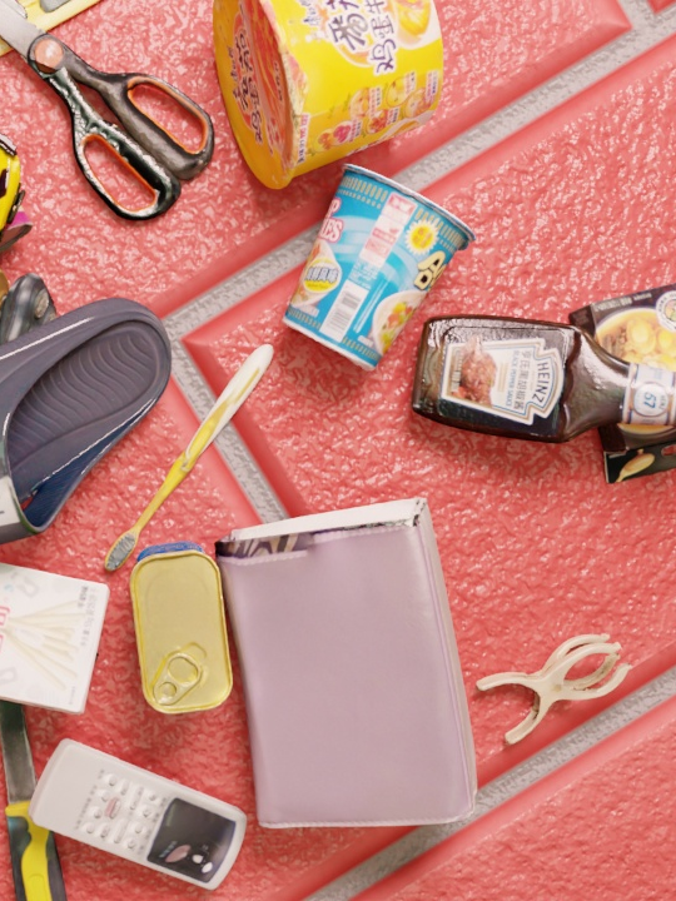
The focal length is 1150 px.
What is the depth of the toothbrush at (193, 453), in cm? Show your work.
Edge pixels: (271, 345), (105, 568)
Actual size across the line of sight: about 19.1 cm
Apparent size = sqrt((271 - 105)^2 + (568 - 345)^2) = 278 px
Distance from the camera = focal length * actual size / apparent size = 1150 * 19.1 / 278 = 79.0 cm
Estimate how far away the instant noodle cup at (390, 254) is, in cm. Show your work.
Edge pixels: (415, 192), (326, 346)
Actual size across the line of sight: about 11.7 cm
Apparent size = sqrt((415 - 326)^2 + (346 - 192)^2) = 178 px
Distance from the camera = focal length * actual size / apparent size = 1150 * 11.7 / 178 = 75.6 cm
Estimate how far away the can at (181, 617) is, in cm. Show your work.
Edge pixels: (170, 543), (191, 713)
Actual size across the line of sight: about 11.3 cm
Apparent size = sqrt((191 - 170)^2 + (713 - 543)^2) = 171 px
Distance from the camera = focal length * actual size / apparent size = 1150 * 11.3 / 171 = 76.0 cm
